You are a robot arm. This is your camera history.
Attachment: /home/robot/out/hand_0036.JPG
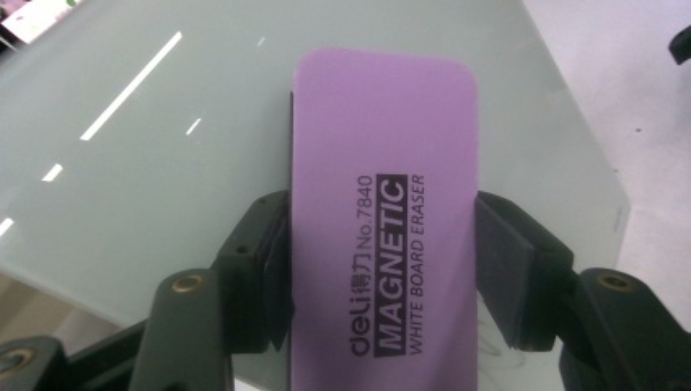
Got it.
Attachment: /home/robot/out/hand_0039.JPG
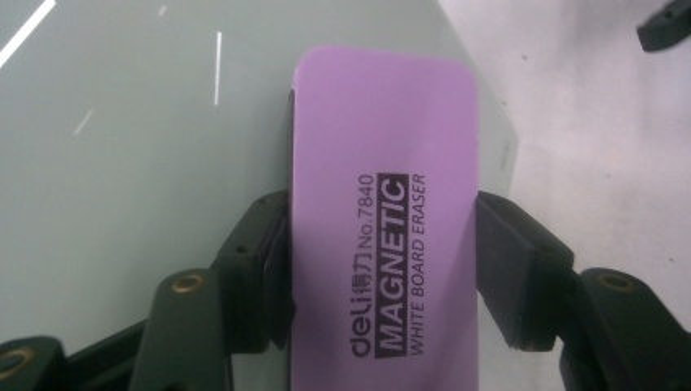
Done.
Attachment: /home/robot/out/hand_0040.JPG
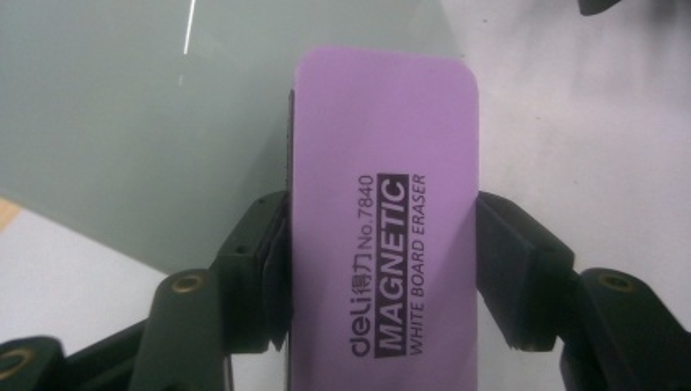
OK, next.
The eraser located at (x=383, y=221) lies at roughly 78 mm from the camera.
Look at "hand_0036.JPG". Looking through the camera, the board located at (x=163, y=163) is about 101 mm away.
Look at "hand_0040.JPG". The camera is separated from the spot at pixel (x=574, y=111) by 245 mm.
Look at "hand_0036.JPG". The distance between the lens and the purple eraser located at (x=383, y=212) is 80 mm.
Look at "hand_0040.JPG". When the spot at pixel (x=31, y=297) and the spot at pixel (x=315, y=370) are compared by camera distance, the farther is the spot at pixel (x=31, y=297).
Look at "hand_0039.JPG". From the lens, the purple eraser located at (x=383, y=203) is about 79 mm away.
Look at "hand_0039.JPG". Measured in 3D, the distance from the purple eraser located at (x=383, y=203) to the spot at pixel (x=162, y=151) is 68 mm.
